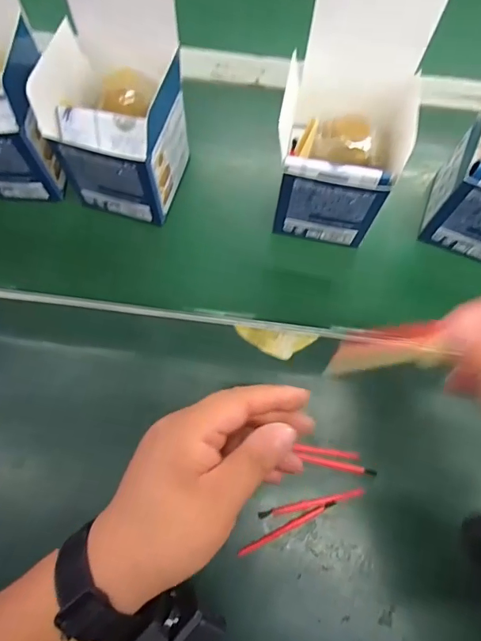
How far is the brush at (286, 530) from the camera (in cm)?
33.4
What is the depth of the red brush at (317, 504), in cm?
34.1
